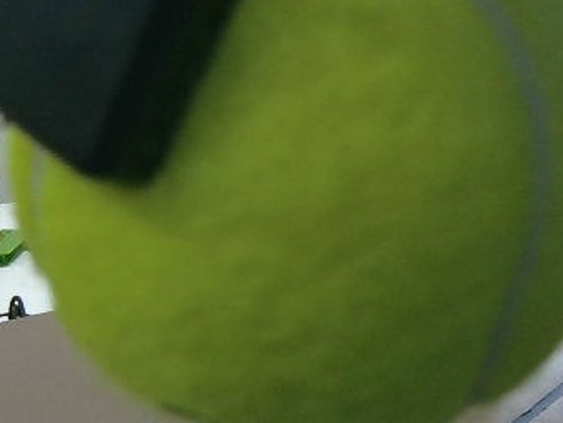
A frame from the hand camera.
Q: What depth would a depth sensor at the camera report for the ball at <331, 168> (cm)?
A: 8.1cm
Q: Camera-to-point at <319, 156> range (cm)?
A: 8.1cm
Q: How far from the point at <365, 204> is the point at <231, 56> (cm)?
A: 2.1cm
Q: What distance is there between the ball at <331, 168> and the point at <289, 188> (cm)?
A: 0.5cm
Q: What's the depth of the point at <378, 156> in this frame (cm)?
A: 8.1cm
